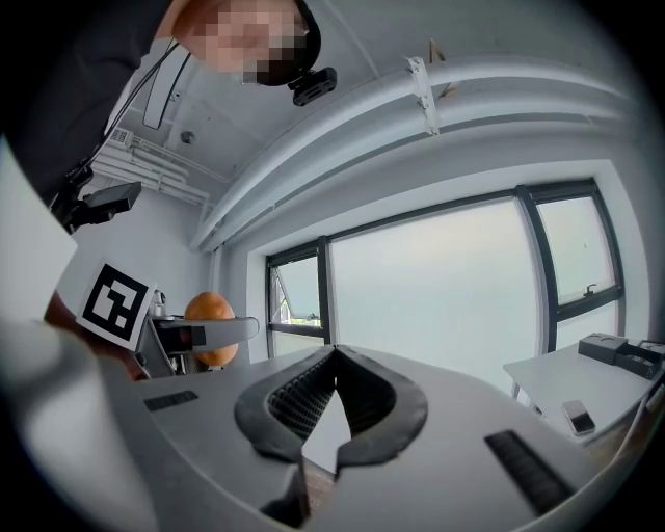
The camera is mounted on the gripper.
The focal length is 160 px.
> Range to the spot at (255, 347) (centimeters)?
153 cm
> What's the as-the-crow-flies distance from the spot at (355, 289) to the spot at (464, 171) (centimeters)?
112 cm
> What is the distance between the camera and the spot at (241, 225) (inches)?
55 in
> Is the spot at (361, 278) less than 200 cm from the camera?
yes
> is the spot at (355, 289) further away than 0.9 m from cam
yes
